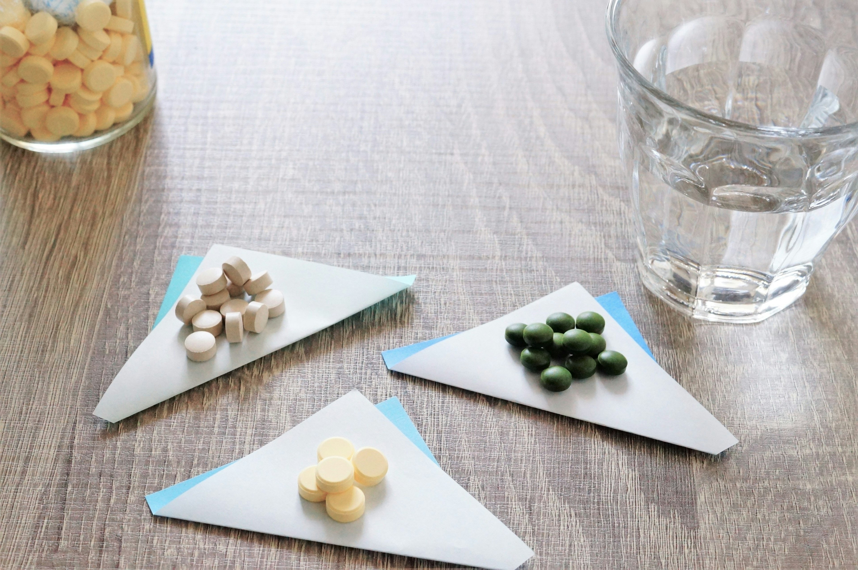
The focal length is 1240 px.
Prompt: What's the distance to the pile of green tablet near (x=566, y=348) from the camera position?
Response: The camera is 37.1 cm from the pile of green tablet near (x=566, y=348).

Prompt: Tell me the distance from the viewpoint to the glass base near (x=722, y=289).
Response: Estimated at 39.2 cm.

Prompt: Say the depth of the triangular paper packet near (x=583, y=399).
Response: Somewhere near 36.6 cm.

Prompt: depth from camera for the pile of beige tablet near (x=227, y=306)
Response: The camera is 38.6 cm from the pile of beige tablet near (x=227, y=306).

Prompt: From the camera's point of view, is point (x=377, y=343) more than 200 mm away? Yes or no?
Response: Yes

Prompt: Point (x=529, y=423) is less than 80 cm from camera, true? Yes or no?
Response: Yes

